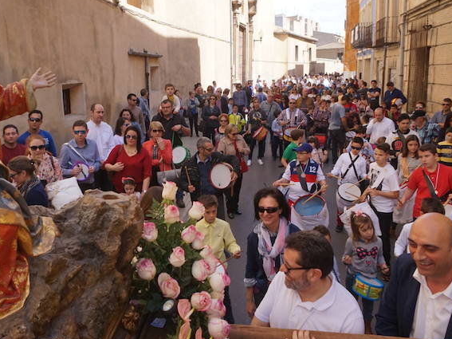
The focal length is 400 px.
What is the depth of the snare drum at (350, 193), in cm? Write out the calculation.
Edges: (337, 192), (361, 192)
True size ≈ 32.8 cm
Apparent size = 361 − 337 = 24 px
Depth = focal length × true size / apparent size = 400 × 32.8 / 24 = 546.7 cm
